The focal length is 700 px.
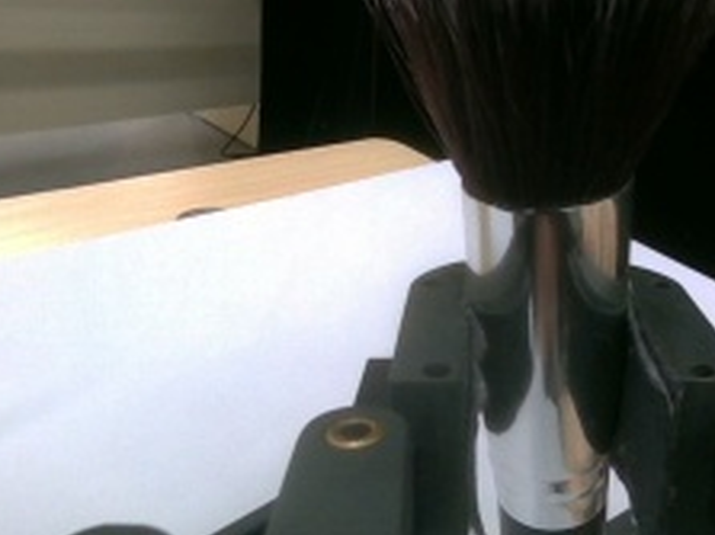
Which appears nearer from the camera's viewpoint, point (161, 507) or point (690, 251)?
point (161, 507)

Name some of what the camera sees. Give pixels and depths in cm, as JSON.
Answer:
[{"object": "silver ferrule", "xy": [549, 424], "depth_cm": 8.7}]

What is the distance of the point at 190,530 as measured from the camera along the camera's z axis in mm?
258

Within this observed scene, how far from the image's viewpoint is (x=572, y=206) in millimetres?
76

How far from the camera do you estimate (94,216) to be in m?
0.479

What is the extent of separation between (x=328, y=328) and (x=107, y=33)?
1383 millimetres

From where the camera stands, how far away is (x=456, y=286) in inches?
3.92

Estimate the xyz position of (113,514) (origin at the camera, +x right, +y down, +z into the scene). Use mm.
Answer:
(-84, 87, 261)

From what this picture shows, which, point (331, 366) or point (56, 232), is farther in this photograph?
point (56, 232)

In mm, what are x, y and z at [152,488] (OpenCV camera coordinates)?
(-74, 82, 273)

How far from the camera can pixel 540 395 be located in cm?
8.6

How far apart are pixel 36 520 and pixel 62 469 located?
0.076 feet

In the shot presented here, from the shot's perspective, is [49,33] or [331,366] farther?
[49,33]

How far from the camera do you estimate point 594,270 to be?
79 millimetres

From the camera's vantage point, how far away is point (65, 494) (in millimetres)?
266

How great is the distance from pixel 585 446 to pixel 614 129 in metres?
0.042

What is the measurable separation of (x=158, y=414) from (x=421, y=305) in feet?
0.776

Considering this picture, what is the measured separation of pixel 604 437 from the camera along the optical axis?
3.51 inches
